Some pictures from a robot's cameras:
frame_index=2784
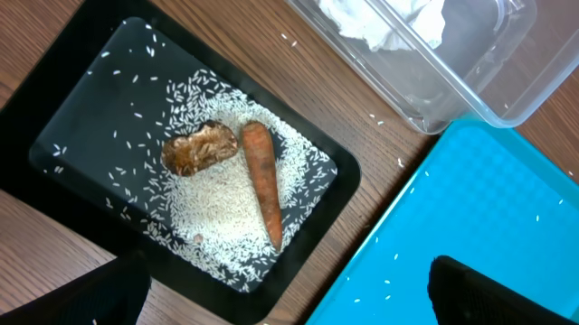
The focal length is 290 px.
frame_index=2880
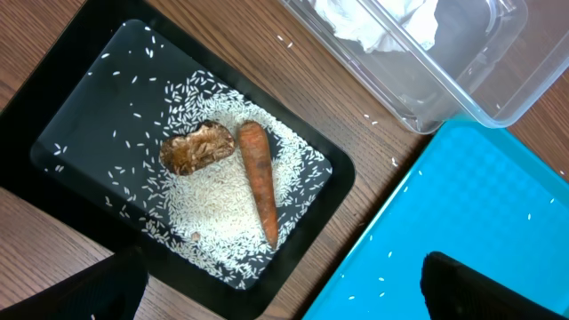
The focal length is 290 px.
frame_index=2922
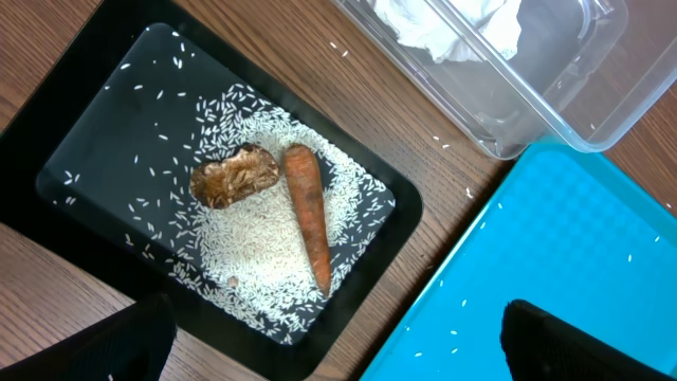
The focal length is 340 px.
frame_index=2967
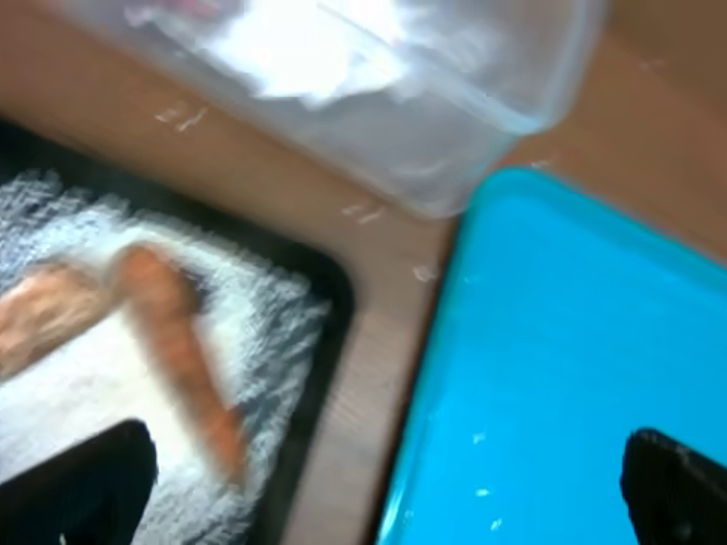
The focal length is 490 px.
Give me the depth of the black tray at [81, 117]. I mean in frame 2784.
26.3 cm

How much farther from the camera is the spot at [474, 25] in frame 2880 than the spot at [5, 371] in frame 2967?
9.3 cm

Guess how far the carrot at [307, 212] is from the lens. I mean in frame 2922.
26.7 cm

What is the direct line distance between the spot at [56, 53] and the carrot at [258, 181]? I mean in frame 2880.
19.4 cm

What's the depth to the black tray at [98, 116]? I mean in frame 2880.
26.5 cm

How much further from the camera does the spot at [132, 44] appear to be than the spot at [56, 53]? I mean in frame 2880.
3.7 cm

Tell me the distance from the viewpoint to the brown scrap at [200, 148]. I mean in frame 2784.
26.0 cm

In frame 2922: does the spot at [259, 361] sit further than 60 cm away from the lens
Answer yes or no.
no

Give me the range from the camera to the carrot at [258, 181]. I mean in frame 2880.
26.7 cm

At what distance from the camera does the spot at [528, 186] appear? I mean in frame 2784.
33.7 cm

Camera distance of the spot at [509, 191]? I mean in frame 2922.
31.7 cm

